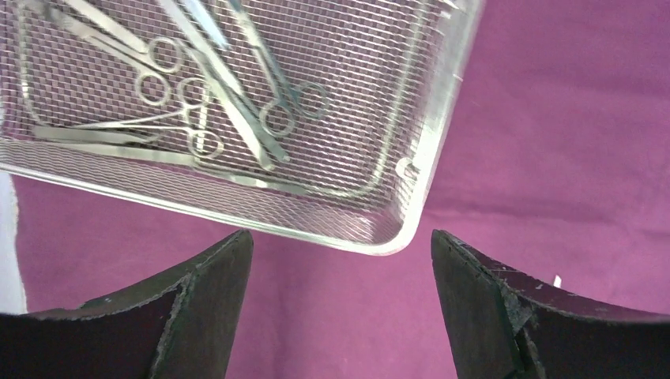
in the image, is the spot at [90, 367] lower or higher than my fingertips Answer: The spot at [90, 367] is lower in the image.
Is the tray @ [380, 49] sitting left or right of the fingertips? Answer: It's right for the tray @ [380, 49].
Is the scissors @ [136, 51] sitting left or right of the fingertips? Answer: It's left for the scissors @ [136, 51].
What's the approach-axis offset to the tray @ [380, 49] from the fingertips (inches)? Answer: 7.0 inches from the fingertips.
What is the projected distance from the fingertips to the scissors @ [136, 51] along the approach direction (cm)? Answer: Approximately 17.8 centimeters.
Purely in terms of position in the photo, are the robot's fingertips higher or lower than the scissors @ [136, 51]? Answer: In the photo, the robot's fingertips appear lower than the scissors @ [136, 51].
